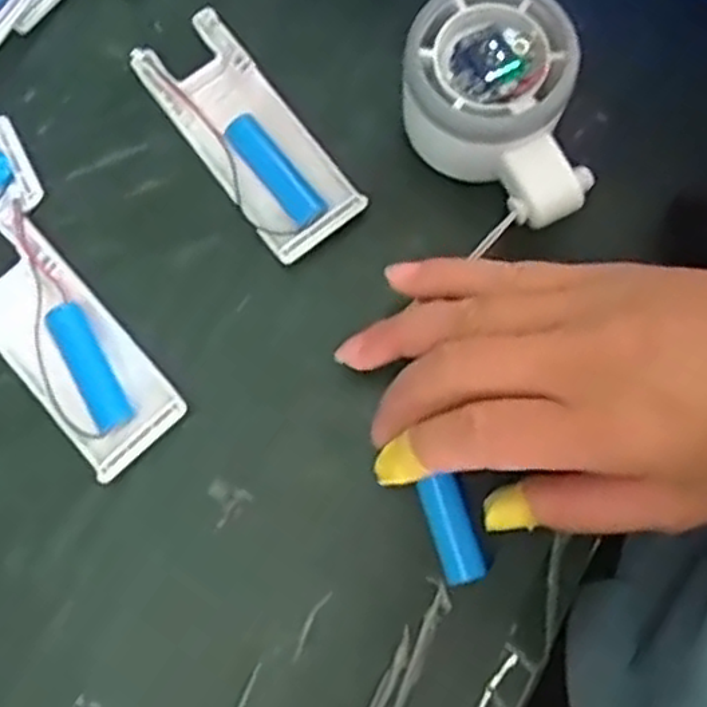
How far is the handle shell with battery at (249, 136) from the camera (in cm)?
34.0
